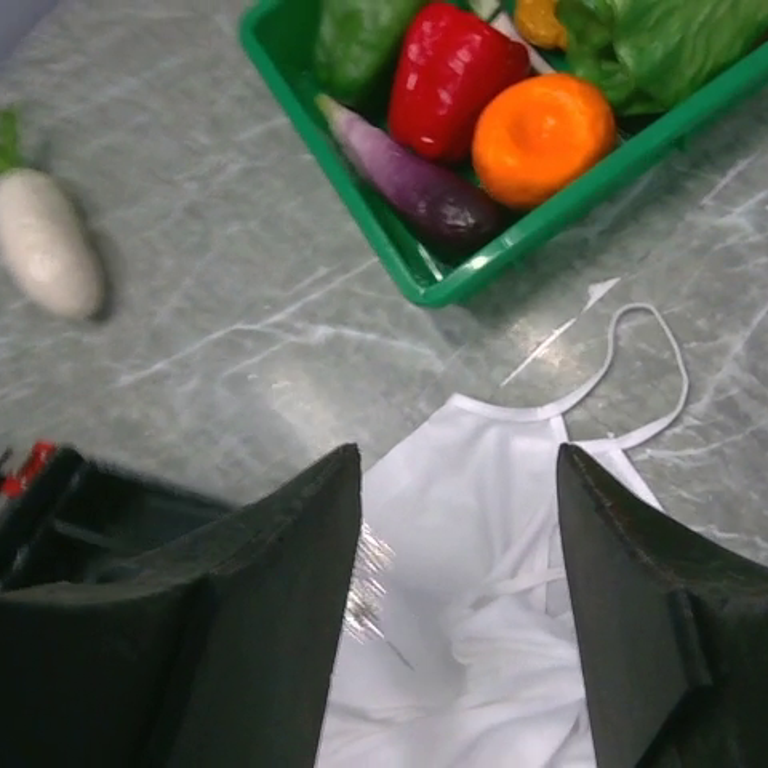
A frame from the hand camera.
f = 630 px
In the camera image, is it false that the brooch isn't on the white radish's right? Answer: yes
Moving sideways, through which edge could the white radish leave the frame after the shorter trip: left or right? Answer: left
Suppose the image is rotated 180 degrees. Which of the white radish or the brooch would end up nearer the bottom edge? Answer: the white radish
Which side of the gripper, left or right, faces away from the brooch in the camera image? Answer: right
